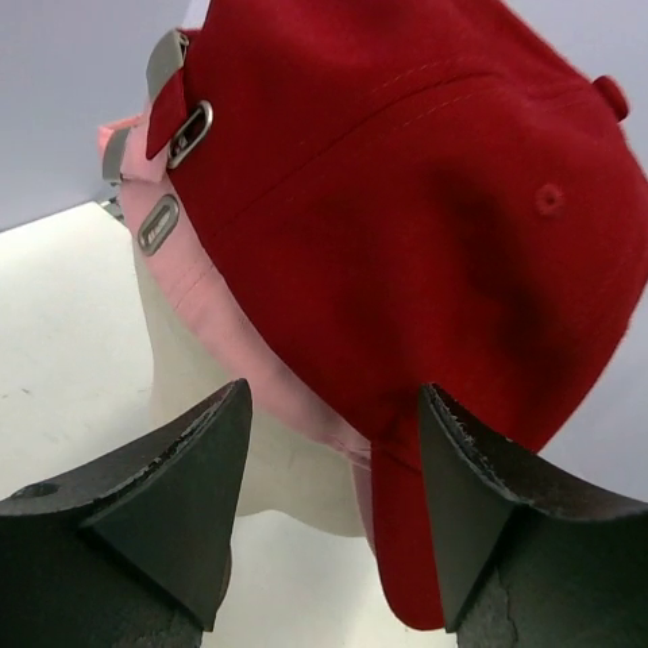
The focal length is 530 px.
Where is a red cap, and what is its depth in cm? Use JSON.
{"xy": [417, 199], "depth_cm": 13.2}
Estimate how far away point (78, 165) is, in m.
0.622
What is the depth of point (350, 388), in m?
0.153
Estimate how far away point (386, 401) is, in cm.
15.6
